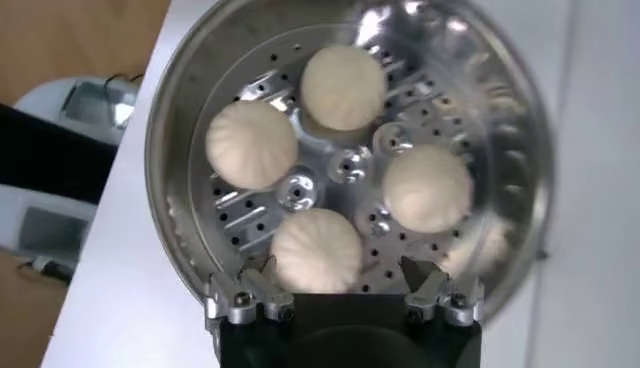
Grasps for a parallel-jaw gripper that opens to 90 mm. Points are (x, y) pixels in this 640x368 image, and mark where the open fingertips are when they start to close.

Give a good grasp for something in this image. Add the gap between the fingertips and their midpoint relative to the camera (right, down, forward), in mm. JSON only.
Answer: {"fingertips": [[416, 141], [438, 237]], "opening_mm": 88, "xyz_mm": [92, 1, 295]}

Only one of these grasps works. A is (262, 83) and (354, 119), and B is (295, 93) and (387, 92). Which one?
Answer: B

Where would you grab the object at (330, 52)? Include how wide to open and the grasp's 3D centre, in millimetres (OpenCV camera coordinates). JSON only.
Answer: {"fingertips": [[295, 78], [387, 109]], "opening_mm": 90, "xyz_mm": [17, -87, 306]}

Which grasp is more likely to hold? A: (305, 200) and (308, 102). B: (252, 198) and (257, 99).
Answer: B

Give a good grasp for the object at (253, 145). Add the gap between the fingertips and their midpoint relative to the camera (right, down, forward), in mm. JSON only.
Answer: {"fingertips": [[246, 199], [261, 99]], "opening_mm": 90, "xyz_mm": [-61, -34, 288]}

